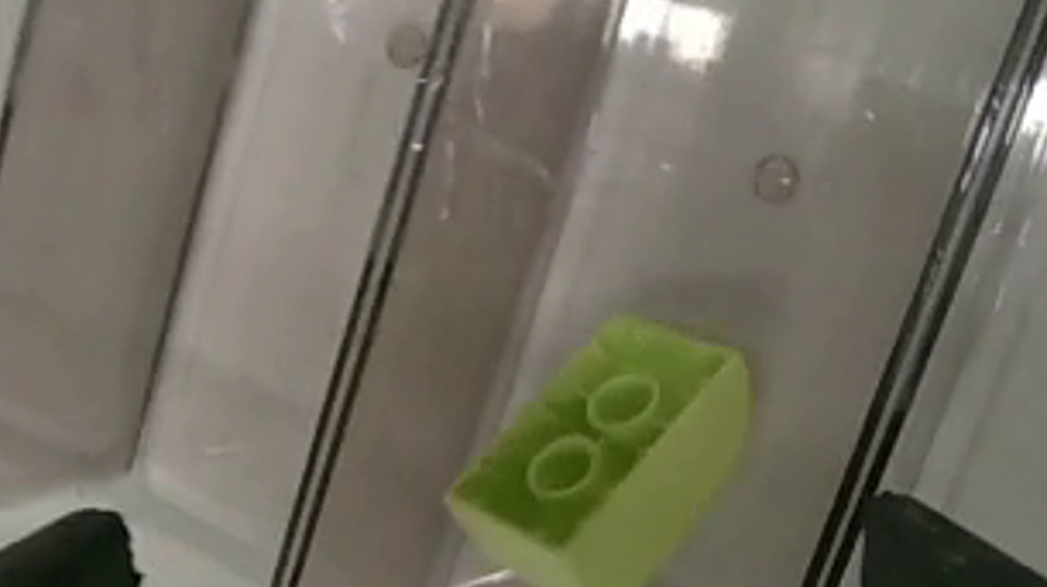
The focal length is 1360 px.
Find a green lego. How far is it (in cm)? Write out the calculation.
Position in the image: (609, 468)
Edges: (519, 573), (706, 344)
Size in the image = sqrt((706 - 519)^2 + (573 - 344)^2) = 296 px
Physical size ≈ 5.0 cm
Depth = focal length * physical size / size in the image = 1360 * 5.0 / 296 = 23.0 cm
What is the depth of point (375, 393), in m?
0.22
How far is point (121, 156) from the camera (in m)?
0.27
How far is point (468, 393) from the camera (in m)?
0.26
